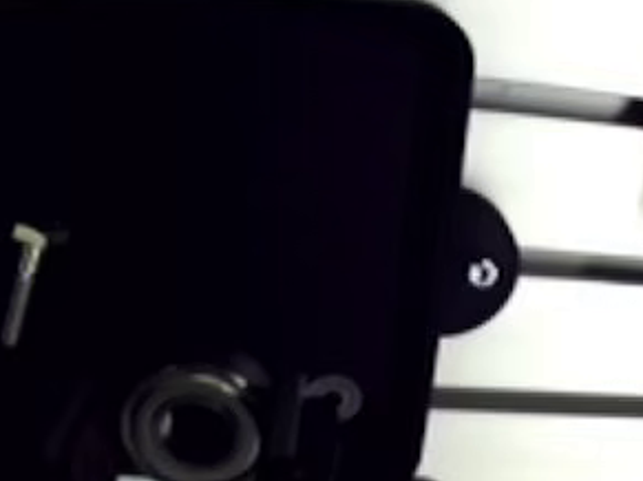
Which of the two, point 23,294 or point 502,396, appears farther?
point 502,396

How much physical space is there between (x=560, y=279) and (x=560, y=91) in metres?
0.058

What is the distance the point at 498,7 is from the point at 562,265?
0.085 m

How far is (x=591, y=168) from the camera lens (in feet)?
0.782

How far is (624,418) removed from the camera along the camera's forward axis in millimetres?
273

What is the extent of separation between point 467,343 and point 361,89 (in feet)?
0.291

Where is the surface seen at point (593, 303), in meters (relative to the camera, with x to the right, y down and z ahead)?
(0.085, 0.019, 0.256)

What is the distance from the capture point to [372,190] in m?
0.235

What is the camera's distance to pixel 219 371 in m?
0.173

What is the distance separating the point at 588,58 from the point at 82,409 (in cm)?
16.2

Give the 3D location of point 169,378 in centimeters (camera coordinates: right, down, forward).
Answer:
(-3.2, 2.8, 17.2)

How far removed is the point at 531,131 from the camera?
235 millimetres

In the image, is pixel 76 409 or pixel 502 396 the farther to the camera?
pixel 502 396

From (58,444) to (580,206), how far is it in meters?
0.166

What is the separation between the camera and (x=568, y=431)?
27.4 cm

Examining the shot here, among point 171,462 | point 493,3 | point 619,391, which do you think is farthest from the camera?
point 619,391

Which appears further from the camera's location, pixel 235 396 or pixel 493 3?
pixel 493 3

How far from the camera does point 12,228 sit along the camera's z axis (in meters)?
0.238

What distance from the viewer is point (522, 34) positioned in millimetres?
224

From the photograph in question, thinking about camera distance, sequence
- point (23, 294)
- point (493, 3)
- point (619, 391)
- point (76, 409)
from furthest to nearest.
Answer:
point (619, 391) → point (23, 294) → point (493, 3) → point (76, 409)

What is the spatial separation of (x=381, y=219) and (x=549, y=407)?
0.307ft

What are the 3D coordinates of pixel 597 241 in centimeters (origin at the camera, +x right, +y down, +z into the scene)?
(8.3, -0.1, 24.6)

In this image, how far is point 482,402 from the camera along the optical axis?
27.6 centimetres
